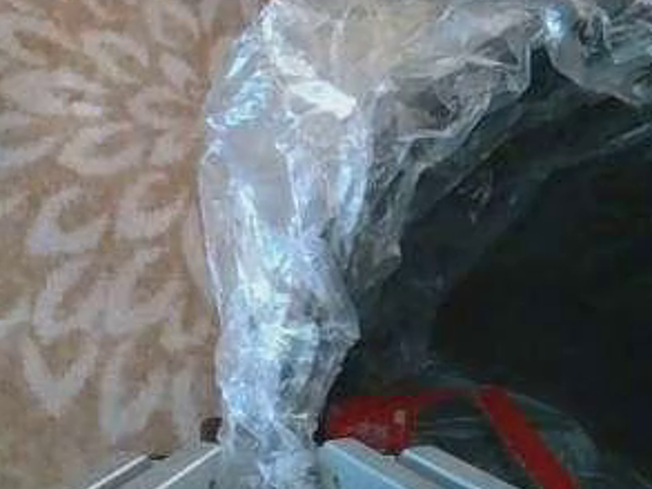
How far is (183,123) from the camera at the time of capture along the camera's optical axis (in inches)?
22.14

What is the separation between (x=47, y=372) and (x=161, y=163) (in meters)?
0.153

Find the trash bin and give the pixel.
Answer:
[650,310]

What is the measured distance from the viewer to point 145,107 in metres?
0.559

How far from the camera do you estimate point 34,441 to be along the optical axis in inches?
17.42

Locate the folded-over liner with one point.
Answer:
[317,243]

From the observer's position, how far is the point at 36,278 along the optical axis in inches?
19.02

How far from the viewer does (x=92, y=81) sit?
1.821 ft

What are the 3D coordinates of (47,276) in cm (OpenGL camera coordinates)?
(-15.8, -1.9, -48.6)

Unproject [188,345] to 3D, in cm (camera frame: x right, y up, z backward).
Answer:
(-7.9, -5.8, -49.6)

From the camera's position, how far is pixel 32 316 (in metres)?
0.472

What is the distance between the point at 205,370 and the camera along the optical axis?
49.4cm

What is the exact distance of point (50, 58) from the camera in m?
0.552
